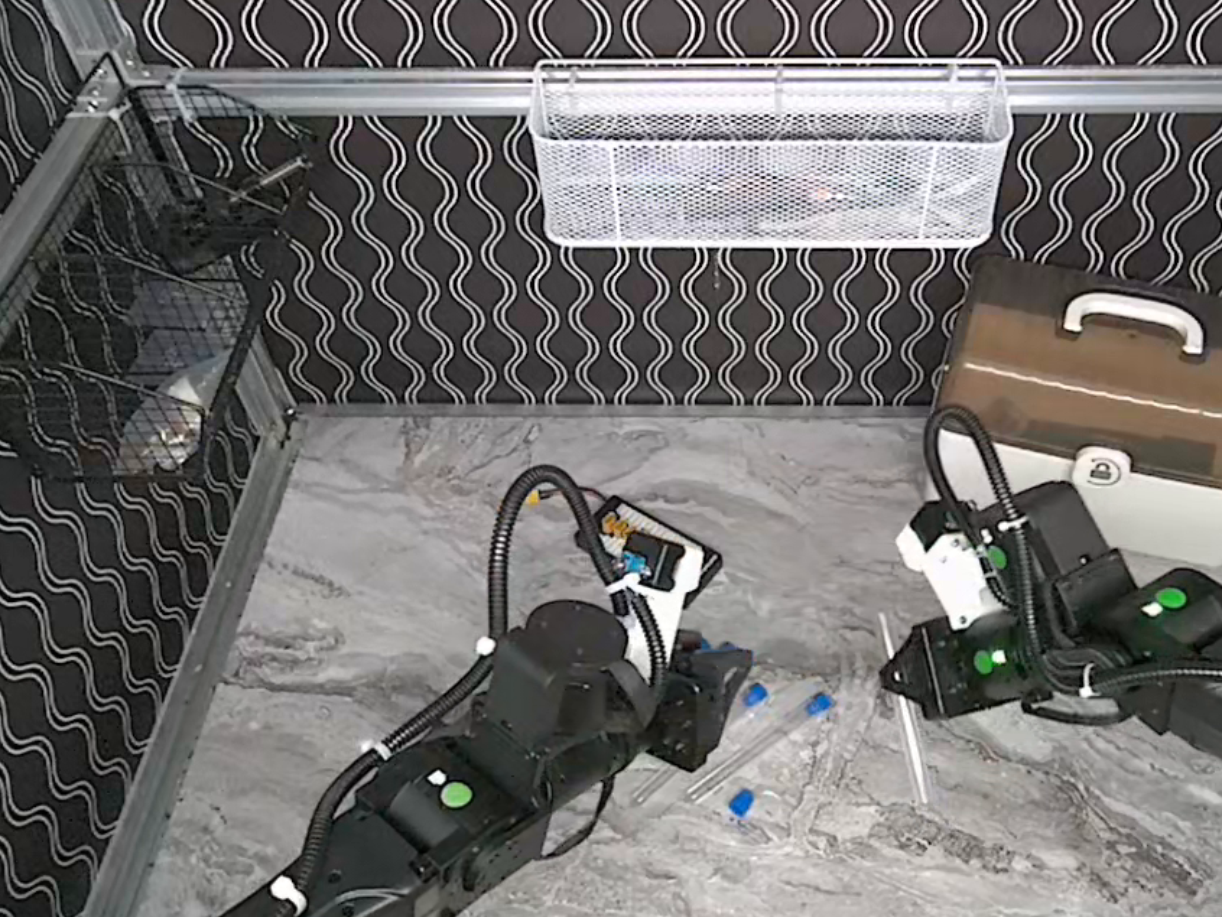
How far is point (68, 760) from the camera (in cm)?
89.4
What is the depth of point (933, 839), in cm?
92.1
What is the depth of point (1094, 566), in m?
0.635
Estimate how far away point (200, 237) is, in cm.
93.5
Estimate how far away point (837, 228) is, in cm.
92.4
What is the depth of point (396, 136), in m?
1.022
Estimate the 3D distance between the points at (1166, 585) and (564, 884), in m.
0.549
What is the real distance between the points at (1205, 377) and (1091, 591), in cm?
45.1
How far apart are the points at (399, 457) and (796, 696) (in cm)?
52.9
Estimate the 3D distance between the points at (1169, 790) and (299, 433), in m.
0.988
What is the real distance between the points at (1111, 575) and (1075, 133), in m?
0.558
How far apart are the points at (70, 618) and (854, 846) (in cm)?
68.7
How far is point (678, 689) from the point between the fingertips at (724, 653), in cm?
10.8
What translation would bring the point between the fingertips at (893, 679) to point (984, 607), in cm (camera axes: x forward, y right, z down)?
-8.7, 4.9, -6.2
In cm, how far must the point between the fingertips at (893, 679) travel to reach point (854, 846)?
18.1
